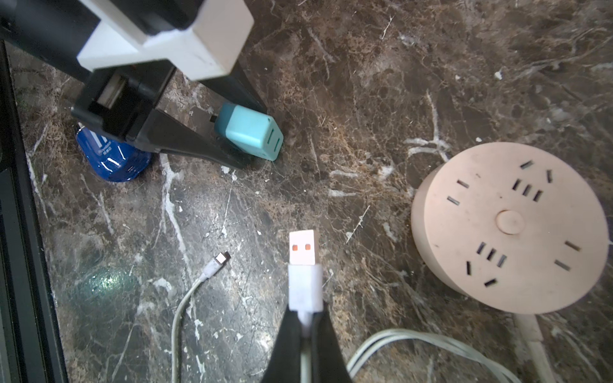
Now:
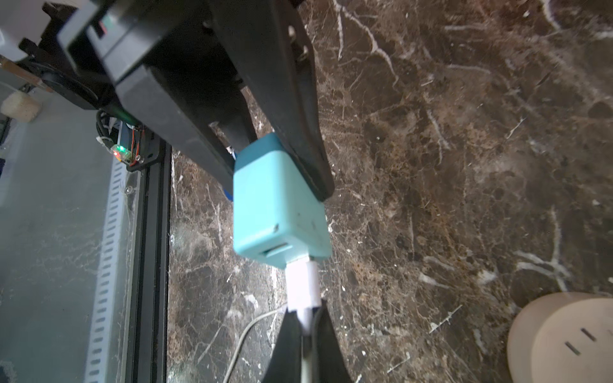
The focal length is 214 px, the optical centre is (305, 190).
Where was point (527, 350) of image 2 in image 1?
[421, 218]
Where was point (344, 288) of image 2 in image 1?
[260, 232]
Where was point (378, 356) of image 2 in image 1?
hidden
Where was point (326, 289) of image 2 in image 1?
[243, 241]
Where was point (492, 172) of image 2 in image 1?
[375, 73]
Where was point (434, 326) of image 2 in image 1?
[349, 234]
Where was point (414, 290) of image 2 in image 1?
[326, 208]
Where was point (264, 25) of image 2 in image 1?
moved
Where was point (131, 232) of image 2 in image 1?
out of view
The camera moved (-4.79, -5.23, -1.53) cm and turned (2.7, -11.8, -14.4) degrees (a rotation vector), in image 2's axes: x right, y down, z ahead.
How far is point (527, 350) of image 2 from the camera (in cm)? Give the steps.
Match in image 1: (421, 218)
Lens distortion: small, but non-square pixels can throw off triangulation
Estimated depth ≈ 14.2 cm
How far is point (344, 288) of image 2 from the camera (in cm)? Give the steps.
Match in image 1: (260, 232)
Lens distortion: small, but non-square pixels can throw off triangulation
Estimated depth ≈ 21.1 cm
